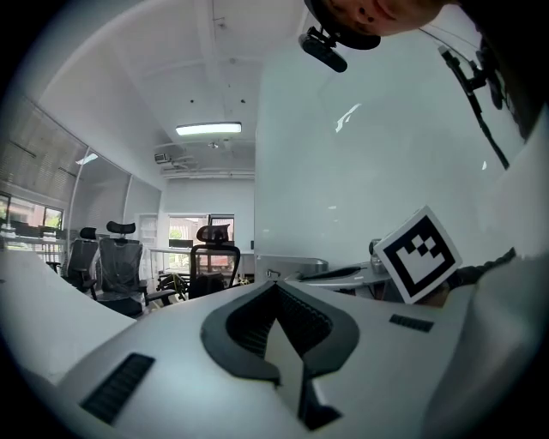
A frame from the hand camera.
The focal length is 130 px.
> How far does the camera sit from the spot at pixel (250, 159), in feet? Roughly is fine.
It's roughly 12ft from the lens.
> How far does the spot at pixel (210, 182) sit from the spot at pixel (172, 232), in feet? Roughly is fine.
Around 6ft, point to point.
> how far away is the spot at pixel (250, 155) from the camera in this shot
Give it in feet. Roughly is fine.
12ft or so.
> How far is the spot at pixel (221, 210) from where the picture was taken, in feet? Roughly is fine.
About 11ft.
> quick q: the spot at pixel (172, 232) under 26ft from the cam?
yes
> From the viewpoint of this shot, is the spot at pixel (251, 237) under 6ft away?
no
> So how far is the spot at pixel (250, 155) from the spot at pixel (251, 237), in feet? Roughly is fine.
The distance is about 8ft.
